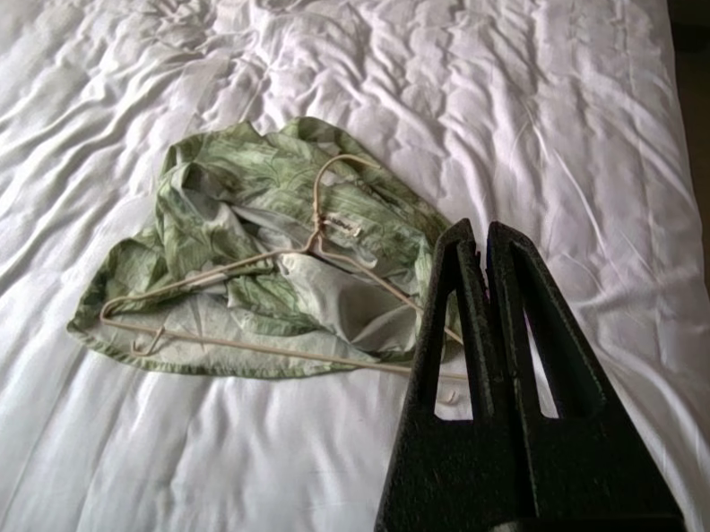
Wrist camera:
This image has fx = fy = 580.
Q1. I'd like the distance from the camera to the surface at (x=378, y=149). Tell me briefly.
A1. The surface at (x=378, y=149) is at a depth of 29.2 inches.

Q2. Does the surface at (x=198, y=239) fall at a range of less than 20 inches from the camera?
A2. no

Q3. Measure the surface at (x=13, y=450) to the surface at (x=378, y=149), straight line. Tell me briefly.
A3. Taking depth into account, the surface at (x=13, y=450) and the surface at (x=378, y=149) are 19.4 inches apart.

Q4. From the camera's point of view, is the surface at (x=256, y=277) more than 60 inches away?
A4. no

